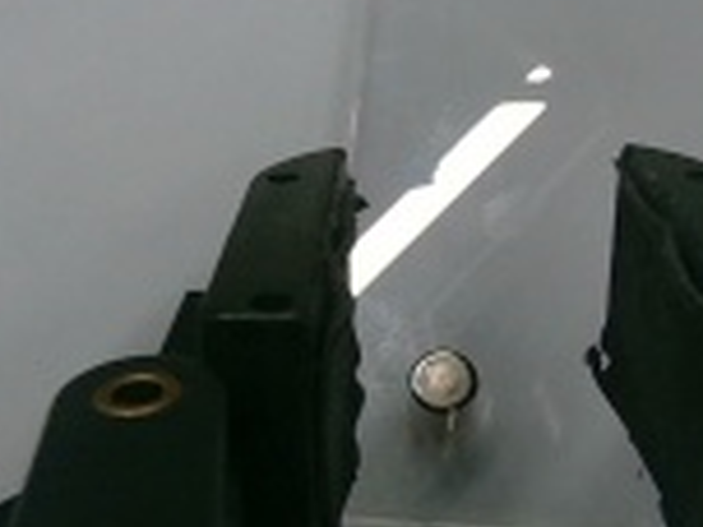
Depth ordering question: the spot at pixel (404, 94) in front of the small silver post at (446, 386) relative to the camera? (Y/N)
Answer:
N
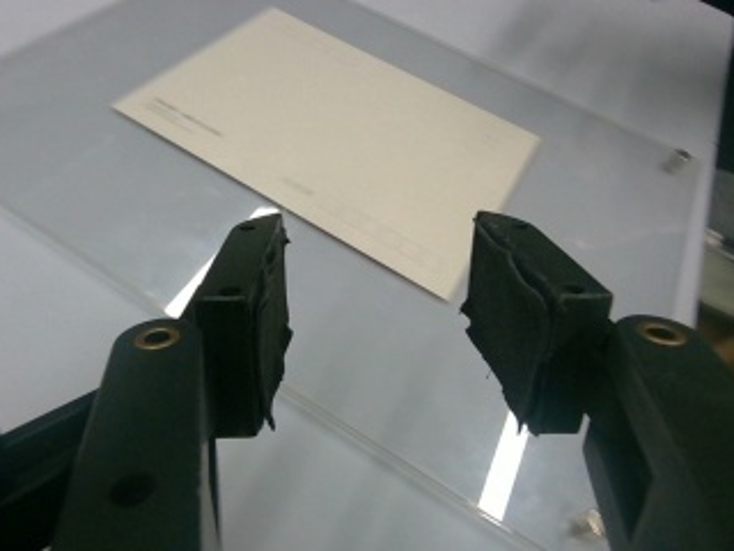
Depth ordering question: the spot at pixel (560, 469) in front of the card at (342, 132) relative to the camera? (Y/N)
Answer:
Y
